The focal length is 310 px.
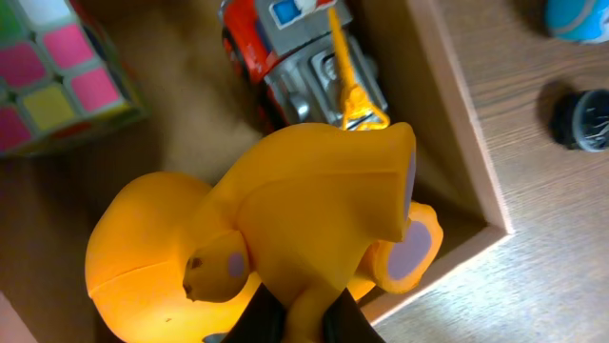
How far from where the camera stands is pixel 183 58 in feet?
0.636

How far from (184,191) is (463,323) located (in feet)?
0.884

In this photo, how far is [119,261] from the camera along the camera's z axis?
0.306ft

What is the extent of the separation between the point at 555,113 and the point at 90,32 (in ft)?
1.134

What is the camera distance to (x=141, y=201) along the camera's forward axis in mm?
100

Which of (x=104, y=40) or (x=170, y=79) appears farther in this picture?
(x=170, y=79)

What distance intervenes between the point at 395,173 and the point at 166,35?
181 mm

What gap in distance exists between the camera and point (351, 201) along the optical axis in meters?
0.075

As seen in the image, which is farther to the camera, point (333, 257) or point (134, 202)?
point (134, 202)

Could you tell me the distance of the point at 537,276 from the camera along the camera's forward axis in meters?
0.281

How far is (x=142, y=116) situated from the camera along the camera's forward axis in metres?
0.181

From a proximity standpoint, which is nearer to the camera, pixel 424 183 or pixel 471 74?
pixel 424 183

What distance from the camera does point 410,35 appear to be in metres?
0.131

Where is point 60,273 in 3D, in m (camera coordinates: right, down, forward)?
(-0.106, 0.044, 0.132)

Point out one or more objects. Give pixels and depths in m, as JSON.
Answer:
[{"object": "gripped orange toy", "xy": [284, 210], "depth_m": 0.075}]

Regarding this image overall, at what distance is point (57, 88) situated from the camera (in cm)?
12.8

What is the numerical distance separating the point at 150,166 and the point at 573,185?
0.357 meters

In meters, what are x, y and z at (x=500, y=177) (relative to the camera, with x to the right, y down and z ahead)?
(0.166, 0.004, 0.262)
